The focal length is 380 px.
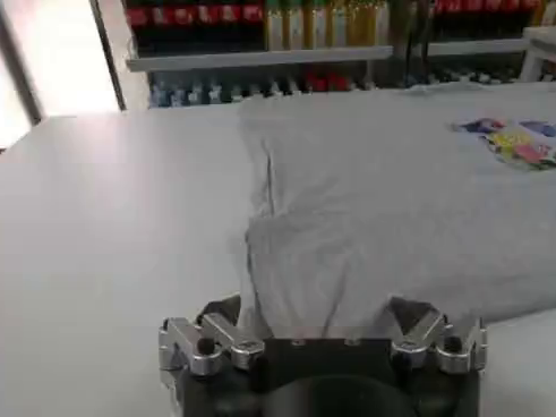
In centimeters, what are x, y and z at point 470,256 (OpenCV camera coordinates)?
(13.8, 3.4, 26.0)

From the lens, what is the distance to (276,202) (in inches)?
13.21

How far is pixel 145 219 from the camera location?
322mm

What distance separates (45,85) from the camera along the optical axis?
1.858m

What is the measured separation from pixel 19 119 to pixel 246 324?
220.7cm

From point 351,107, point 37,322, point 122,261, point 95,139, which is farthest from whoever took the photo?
point 351,107

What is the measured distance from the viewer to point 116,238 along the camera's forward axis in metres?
0.300

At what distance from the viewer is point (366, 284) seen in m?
0.243

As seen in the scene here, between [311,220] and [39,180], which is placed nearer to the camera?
[311,220]

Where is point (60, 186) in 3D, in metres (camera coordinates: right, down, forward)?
(-0.214, -0.022, 0.377)

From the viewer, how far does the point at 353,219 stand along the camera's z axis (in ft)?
1.010

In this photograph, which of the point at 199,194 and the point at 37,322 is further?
the point at 199,194

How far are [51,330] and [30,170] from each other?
25.3 centimetres

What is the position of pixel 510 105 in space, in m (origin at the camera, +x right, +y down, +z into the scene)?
(0.336, -0.148, 0.524)

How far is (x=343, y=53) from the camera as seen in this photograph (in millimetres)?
1259

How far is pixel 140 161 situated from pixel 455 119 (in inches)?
15.79

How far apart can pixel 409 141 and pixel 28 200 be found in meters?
0.402

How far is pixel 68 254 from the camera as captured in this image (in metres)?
0.287

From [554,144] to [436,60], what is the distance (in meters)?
1.255

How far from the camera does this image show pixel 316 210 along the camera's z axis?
322mm

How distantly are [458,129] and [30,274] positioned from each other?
469 millimetres

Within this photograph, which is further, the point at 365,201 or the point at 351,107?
the point at 351,107

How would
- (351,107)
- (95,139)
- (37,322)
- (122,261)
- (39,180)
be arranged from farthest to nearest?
(351,107) > (95,139) > (39,180) > (122,261) > (37,322)
